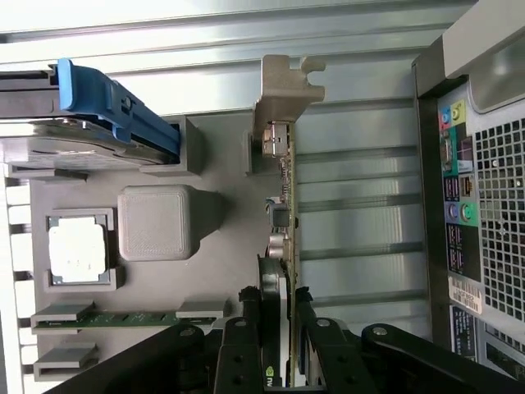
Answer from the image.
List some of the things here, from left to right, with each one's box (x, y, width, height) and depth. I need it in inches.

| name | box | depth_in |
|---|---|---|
| hard drive | [0, 117, 171, 54] | 5.1 |
| gray plastic block | [7, 165, 81, 19] | 8.8 |
| gray plastic block | [30, 300, 64, 35] | 9.8 |
| gray plastic block | [34, 342, 64, 40] | 9.5 |
| green RAM stick | [34, 311, 182, 19] | 9.7 |
| gray plastic block | [43, 266, 83, 27] | 9.9 |
| gray plastic block | [49, 208, 66, 23] | 9.9 |
| gray plastic block | [118, 185, 105, 76] | 4.7 |
| gray plastic block | [139, 117, 66, 60] | 9.2 |
| gray plastic block | [176, 300, 50, 19] | 9.7 |
| gray plastic block | [241, 131, 40, 48] | 9.8 |

